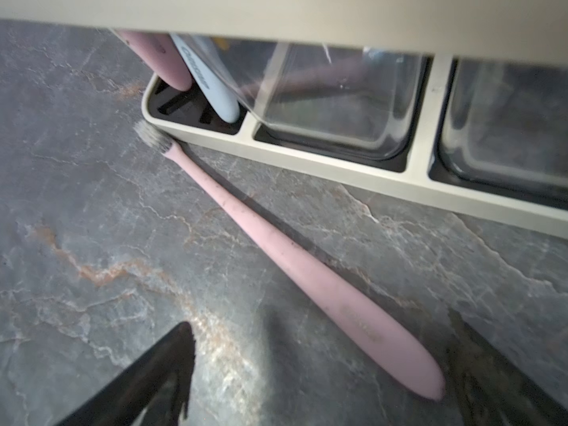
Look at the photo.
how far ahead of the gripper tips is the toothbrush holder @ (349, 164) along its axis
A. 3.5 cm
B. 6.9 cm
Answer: A
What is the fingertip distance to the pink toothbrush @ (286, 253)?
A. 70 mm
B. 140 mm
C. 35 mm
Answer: C
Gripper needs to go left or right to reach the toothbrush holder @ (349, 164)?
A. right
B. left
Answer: A
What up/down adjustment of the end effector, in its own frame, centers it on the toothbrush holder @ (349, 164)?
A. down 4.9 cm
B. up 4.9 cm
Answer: B
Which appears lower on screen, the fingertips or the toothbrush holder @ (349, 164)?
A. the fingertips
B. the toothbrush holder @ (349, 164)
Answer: A
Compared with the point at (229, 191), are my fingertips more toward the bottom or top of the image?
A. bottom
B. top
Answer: A
